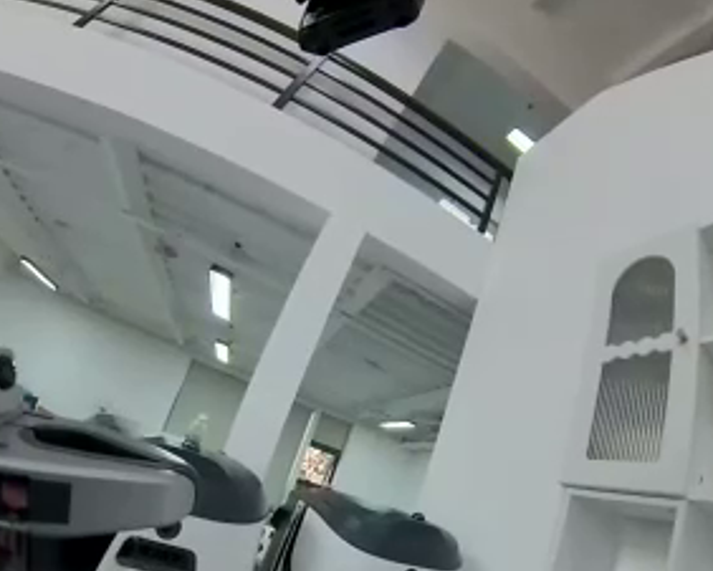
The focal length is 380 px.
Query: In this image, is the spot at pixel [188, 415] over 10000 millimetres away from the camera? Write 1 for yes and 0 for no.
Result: 0
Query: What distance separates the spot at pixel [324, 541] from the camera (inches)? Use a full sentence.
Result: Looking through the camera, the spot at pixel [324, 541] is about 35.4 inches away.
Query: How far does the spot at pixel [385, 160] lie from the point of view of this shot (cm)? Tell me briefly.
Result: The spot at pixel [385, 160] sits 262.8 centimetres from the camera.
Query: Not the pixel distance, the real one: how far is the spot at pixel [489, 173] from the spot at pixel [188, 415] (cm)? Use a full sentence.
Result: A string stretched from the spot at pixel [489, 173] to the spot at pixel [188, 415] would measure 548.6 centimetres.
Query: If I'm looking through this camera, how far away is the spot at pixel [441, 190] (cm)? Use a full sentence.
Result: The range from the camera to the spot at pixel [441, 190] is 263.1 centimetres.
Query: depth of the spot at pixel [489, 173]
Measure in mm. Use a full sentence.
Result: Along the camera's viewing axis, the spot at pixel [489, 173] is 2890 millimetres out.
